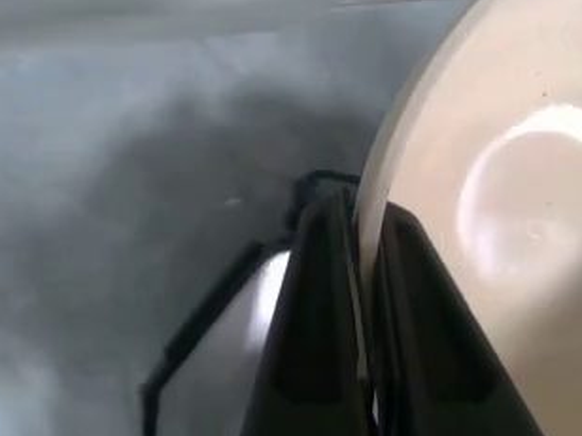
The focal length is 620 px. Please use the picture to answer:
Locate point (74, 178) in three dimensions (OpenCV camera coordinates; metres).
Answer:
(-0.224, -0.041, 0.652)

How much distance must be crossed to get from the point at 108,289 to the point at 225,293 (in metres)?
0.244

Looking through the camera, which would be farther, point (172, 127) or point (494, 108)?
point (172, 127)

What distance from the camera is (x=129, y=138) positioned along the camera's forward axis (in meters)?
0.659

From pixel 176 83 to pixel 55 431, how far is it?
0.420 metres

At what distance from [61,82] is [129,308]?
0.827ft

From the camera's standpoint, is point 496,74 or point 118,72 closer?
point 496,74

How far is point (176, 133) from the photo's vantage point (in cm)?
67.0

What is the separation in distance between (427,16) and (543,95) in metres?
0.608

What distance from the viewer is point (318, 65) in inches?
27.26

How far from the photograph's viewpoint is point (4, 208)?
64.1cm

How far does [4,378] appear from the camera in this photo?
0.677 metres

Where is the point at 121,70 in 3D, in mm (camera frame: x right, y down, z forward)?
(-171, -150, 642)

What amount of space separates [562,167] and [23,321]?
0.636 metres

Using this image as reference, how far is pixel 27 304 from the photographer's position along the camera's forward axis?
0.665 m

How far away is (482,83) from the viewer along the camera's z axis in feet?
0.440

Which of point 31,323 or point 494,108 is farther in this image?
point 31,323

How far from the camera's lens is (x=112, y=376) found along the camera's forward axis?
0.711 metres

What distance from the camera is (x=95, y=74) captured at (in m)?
0.637

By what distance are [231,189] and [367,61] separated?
21.3 cm

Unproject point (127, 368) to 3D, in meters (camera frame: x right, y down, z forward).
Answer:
(-0.189, 0.176, 0.714)
